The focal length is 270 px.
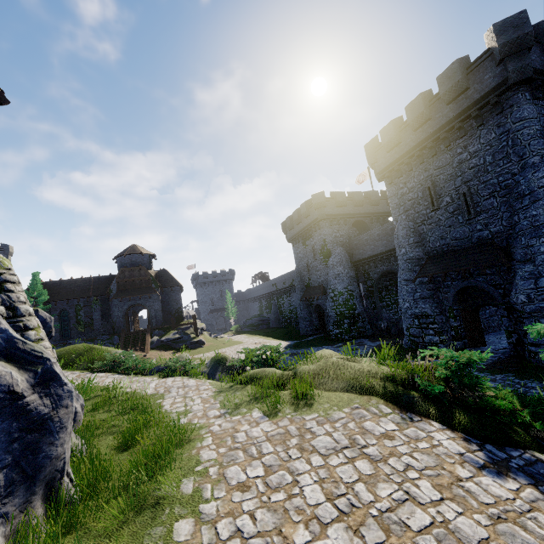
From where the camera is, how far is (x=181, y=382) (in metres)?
10.8

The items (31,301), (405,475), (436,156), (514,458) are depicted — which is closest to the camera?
(405,475)

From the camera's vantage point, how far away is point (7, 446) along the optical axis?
3223 millimetres

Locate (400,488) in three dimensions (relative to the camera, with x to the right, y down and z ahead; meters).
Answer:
(1.85, 3.11, 3.91)

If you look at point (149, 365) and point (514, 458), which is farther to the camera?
point (149, 365)

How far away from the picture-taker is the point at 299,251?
1538 inches

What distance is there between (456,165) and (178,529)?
21280mm

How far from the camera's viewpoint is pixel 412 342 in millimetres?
20344

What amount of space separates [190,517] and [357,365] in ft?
18.4

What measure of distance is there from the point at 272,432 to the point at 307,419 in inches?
32.7

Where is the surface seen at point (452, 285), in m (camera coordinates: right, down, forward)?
(12.14, 0.89, 18.28)

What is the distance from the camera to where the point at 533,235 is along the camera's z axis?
13.5 metres

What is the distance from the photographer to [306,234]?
36.6 meters

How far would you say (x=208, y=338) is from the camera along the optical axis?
138ft

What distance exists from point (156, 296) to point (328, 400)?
123ft

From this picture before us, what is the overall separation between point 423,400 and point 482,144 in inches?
648

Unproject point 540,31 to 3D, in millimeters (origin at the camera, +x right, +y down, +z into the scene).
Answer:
(13957, -12497, 14156)

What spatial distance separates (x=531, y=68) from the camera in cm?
1330

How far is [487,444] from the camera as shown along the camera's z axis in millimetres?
4988

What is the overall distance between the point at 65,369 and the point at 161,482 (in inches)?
666

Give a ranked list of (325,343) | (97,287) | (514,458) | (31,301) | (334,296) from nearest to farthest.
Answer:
(514,458)
(325,343)
(334,296)
(31,301)
(97,287)

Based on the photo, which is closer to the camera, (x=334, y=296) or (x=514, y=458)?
(x=514, y=458)

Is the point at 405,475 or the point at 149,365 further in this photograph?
the point at 149,365
